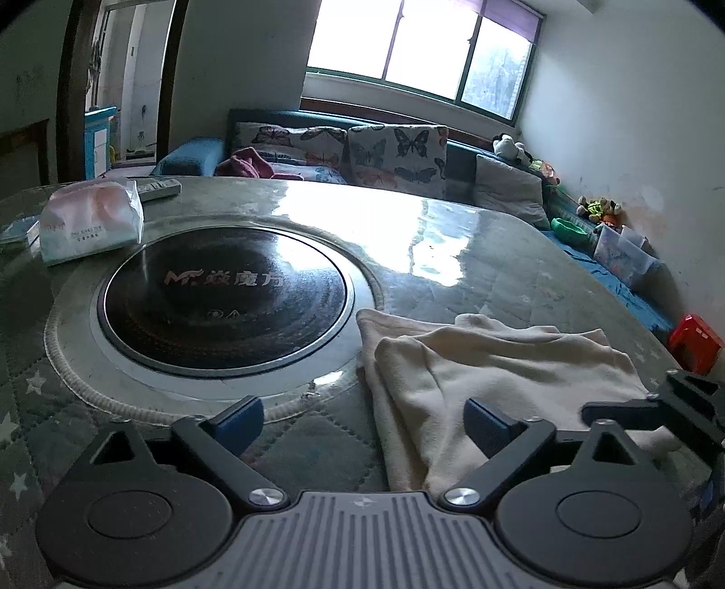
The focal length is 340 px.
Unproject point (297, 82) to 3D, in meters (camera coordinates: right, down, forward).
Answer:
(-0.382, -1.366, 1.566)

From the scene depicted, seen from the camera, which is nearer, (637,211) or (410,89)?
(637,211)

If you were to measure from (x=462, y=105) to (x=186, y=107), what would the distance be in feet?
7.518

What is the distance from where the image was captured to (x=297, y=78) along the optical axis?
154.7 cm

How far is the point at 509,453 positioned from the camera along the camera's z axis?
0.079 metres

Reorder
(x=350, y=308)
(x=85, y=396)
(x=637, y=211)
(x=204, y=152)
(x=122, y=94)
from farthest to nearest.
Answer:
(x=122, y=94), (x=637, y=211), (x=204, y=152), (x=350, y=308), (x=85, y=396)

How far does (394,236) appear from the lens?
434 millimetres

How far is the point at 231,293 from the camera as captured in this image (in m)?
0.268

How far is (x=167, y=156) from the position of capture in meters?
1.046

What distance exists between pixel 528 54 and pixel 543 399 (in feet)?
11.652

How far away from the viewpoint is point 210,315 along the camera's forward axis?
23.9 cm

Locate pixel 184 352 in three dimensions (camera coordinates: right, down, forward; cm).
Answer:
(-12.2, 2.3, 20.5)

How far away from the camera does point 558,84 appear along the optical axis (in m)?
2.019

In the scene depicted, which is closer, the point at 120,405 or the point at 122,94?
the point at 120,405

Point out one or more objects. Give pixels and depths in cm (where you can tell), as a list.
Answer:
- cream garment (498,362): 23.5 cm
- remote (158,187): 39.6 cm
- tissue pack (91,223): 23.7 cm
- red stool (696,342)
- black round cooktop (226,295): 26.4 cm
- quilted table cover (317,444): 17.4 cm

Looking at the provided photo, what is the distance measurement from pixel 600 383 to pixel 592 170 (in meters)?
2.575

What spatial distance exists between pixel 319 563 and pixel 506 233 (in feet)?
2.108

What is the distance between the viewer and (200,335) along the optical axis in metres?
0.221
